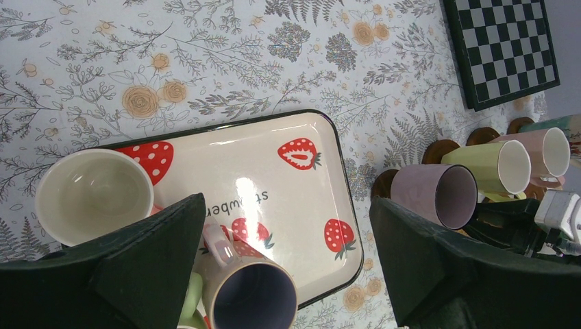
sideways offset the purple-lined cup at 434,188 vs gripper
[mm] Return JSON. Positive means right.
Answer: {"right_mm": 186}
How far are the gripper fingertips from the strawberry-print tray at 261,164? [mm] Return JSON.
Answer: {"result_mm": 258}
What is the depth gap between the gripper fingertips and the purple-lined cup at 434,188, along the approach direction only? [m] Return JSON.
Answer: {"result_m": 0.141}
